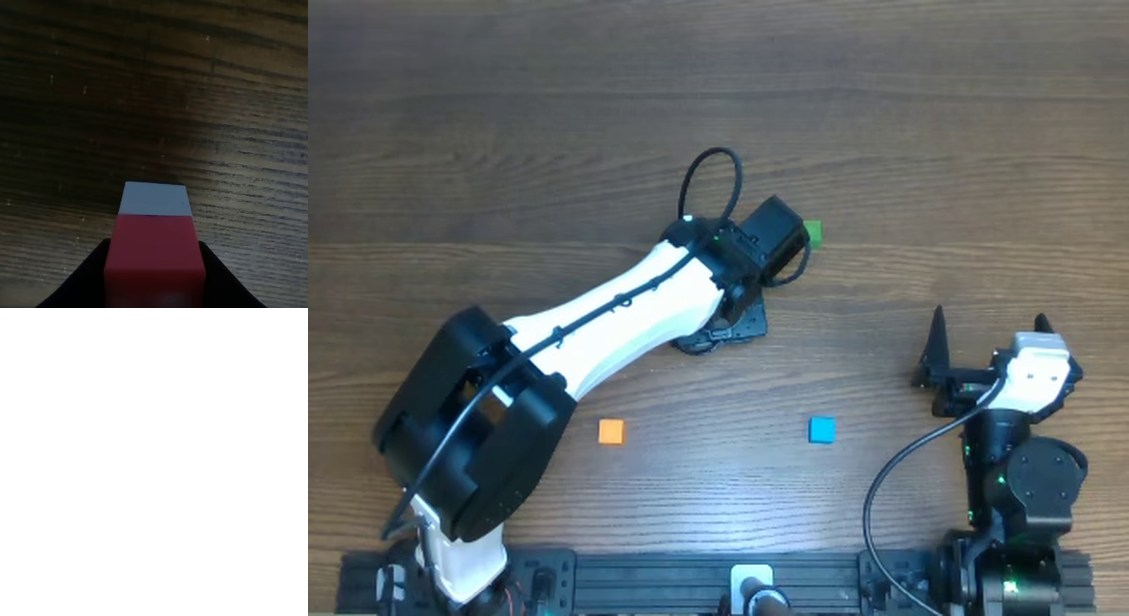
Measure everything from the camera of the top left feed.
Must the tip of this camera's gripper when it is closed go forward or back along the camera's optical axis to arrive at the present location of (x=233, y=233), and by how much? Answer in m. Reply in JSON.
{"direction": "forward", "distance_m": 0.031}

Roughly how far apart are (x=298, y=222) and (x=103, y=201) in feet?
0.290

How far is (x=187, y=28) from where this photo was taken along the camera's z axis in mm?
101

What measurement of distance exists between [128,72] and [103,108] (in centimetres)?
1.7

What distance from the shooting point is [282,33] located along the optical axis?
0.102 m

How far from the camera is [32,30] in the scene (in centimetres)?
10.0

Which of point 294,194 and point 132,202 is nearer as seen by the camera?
point 132,202

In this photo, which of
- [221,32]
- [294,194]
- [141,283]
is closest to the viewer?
[141,283]

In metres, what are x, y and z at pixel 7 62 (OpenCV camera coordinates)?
(-0.055, -0.035, 0.103)

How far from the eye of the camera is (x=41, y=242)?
0.127 metres

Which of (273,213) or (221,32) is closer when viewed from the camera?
(221,32)

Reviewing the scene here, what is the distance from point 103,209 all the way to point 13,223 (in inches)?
1.67

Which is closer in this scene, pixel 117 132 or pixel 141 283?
pixel 141 283

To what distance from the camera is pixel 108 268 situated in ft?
0.233

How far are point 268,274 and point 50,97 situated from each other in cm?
12.8

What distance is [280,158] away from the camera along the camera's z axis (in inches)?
4.58

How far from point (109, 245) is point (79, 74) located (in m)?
0.064

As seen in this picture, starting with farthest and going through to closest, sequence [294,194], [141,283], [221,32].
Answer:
[294,194] → [221,32] → [141,283]

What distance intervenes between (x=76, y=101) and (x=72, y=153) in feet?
0.071

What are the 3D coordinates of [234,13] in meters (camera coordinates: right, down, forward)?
(0.029, -0.051, 0.100)

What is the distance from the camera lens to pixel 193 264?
74 millimetres

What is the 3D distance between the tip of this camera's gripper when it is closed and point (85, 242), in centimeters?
4.4

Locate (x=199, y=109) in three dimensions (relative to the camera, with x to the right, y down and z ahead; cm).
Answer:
(1.8, -1.8, 11.0)

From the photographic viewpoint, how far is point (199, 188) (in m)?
0.120

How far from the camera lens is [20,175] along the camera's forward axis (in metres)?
0.117

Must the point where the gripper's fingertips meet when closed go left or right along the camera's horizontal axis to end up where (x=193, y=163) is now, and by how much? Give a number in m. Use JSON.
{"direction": "right", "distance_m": 0.018}

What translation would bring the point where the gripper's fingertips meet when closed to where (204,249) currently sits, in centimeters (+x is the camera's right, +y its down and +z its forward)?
(1.7, -0.6, -0.9)
